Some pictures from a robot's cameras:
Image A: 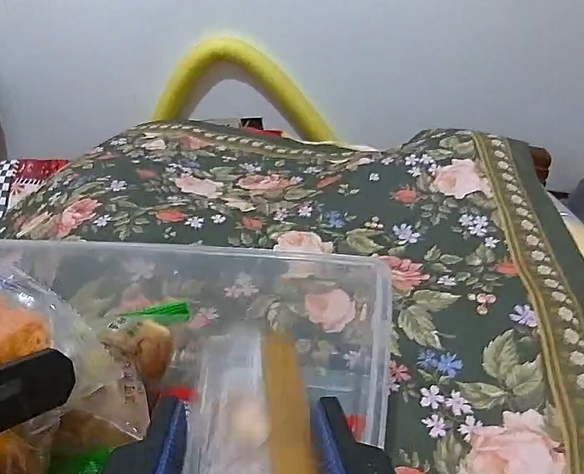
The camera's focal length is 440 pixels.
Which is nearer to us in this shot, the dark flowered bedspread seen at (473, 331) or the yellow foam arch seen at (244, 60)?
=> dark flowered bedspread
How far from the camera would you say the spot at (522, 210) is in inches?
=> 13.7
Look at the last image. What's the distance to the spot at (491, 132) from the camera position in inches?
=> 50.0
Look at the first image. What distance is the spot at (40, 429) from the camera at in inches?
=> 4.5
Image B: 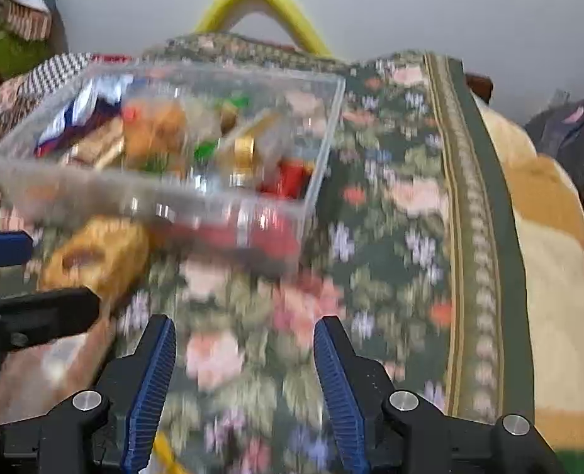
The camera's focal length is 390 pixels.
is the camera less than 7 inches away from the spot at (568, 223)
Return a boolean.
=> false
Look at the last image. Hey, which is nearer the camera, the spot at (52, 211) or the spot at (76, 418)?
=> spot at (76, 418)
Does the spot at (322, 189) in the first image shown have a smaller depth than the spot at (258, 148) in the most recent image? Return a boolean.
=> false
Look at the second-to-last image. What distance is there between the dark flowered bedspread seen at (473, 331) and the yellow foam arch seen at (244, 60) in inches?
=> 45.0
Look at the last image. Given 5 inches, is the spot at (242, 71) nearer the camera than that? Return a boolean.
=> false
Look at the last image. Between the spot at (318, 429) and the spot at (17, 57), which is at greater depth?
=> spot at (17, 57)
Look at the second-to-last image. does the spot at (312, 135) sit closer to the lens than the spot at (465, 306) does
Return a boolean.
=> false
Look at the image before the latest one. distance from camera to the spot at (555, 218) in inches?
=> 13.1
